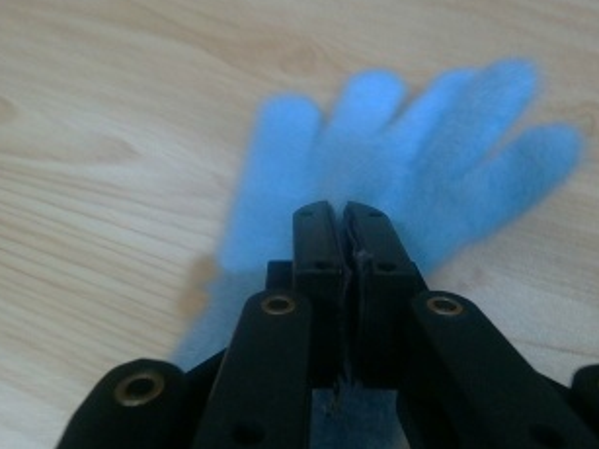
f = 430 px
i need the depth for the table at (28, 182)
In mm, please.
135 millimetres.

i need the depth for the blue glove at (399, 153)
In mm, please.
122 millimetres.

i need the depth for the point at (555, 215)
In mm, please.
132 millimetres.

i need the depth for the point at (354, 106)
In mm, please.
137 millimetres.

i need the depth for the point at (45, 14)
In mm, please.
166 millimetres.

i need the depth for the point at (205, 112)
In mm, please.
147 millimetres.

